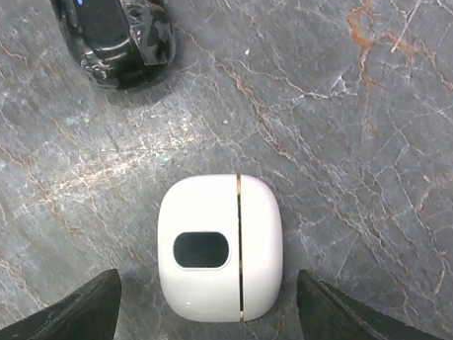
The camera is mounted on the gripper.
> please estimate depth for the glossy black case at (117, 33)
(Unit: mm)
131 mm
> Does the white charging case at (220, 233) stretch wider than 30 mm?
Yes
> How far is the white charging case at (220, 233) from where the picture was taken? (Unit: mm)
132 mm
